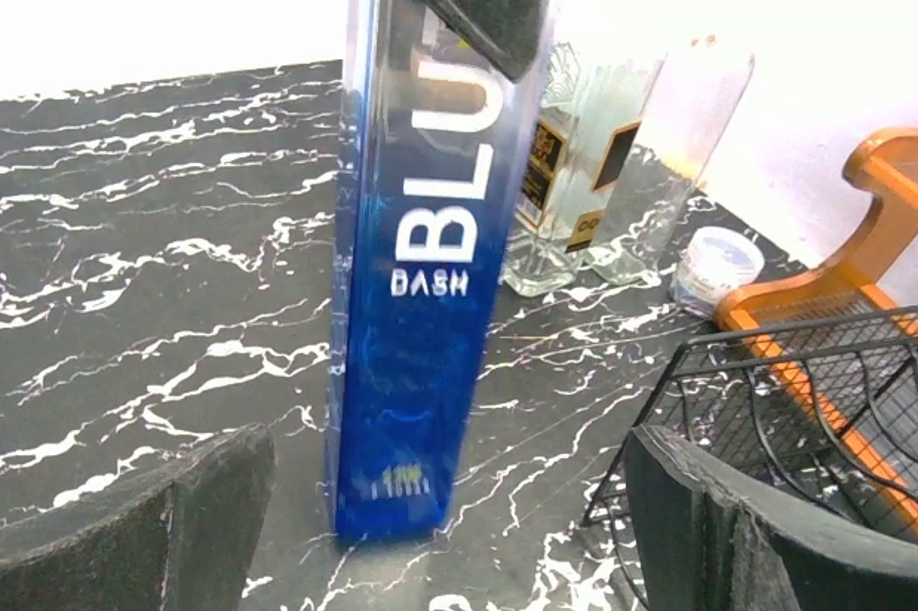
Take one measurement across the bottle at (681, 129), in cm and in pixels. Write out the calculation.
Physical size ≈ 19.8 cm
Endpoints: (616, 284), (720, 40)
Apparent size = √((720 − 616)² + (284 − 40)²) = 265 px
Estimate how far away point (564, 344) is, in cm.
47.7
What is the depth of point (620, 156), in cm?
43.8
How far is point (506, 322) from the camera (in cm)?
48.1
